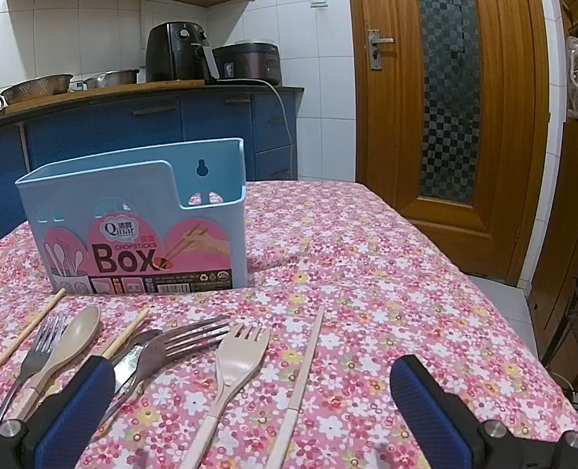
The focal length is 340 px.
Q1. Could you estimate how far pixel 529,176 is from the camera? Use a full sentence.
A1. Pixel 529,176 lies at roughly 1.140 m from the camera.

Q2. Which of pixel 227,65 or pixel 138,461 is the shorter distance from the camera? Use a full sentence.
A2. Between pixel 227,65 and pixel 138,461, the one that comes first in depth is pixel 138,461.

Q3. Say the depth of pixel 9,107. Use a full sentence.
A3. Relative to the camera, pixel 9,107 sits at a depth of 0.433 m.

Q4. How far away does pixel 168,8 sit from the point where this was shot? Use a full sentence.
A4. The z-distance from the camera to pixel 168,8 is 1.277 m.

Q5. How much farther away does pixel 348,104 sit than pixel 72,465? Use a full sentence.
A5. Compared with pixel 72,465, pixel 348,104 is farther from the lens by 1.375 m.

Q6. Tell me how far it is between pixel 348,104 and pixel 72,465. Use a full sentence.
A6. The direct distance between pixel 348,104 and pixel 72,465 works out to 1.559 m.

